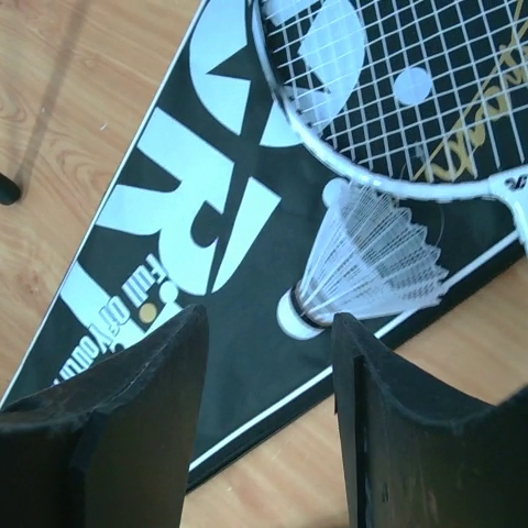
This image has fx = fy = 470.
- Moving the white shuttlecock away from the photo's centre by pushing: which side is the pusher on, left or right?
(1) right
(2) left
- (2) left
- If the camera had to dodge the white shuttlecock, which way should it dodge, right or left?
(1) left
(2) right
- (1) left
